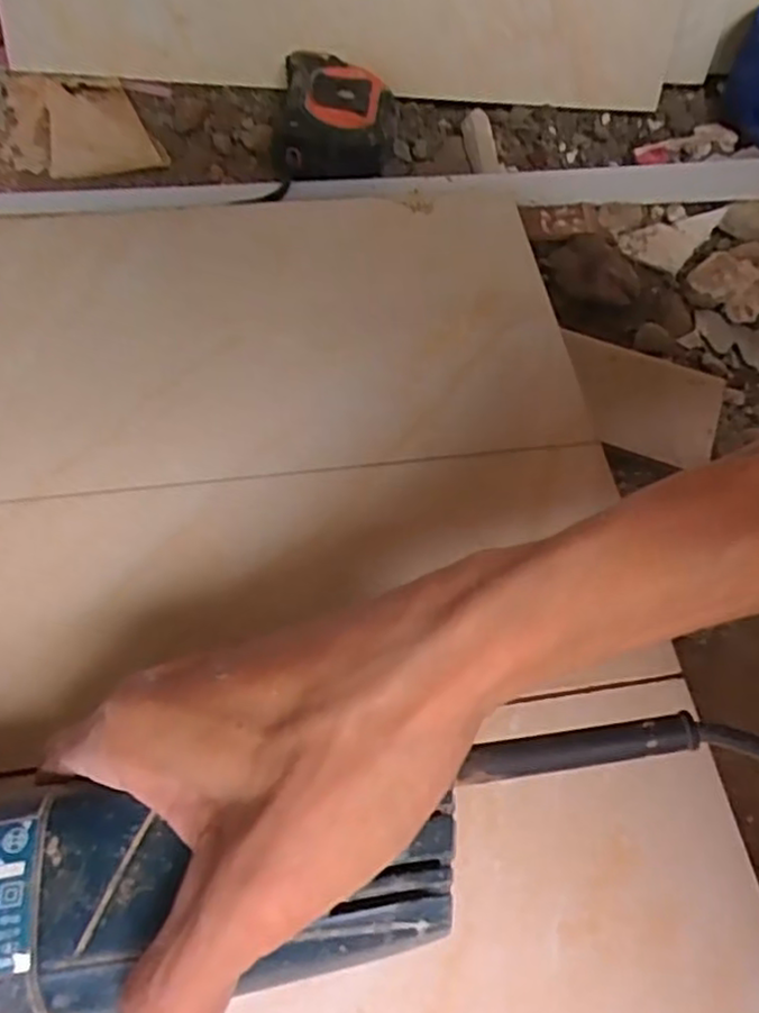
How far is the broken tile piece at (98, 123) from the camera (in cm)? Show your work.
Opposite edges: (49, 156), (168, 156)
True size ~ 8.4 cm
Size in the image = 168 - 49 = 119 px
Focal length ~ 710 px
Distance = focal length * true size / size in the image = 710 * 8.4 / 119 = 50.1 cm
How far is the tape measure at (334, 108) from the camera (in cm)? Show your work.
Opposite edges: (331, 55), (331, 179)
True size ~ 8.8 cm
Size in the image = 179 - 55 = 124 px
Distance = focal length * true size / size in the image = 710 * 8.8 / 124 = 50.4 cm
